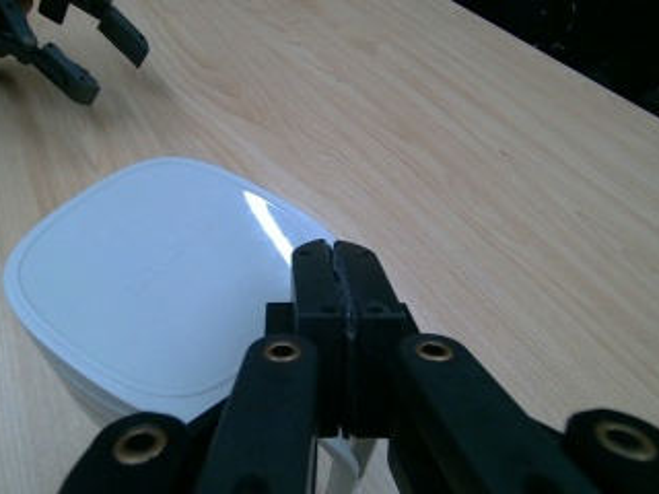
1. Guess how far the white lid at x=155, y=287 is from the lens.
About 4.3 inches.
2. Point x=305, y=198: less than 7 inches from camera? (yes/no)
No.
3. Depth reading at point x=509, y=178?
About 13.9 inches.
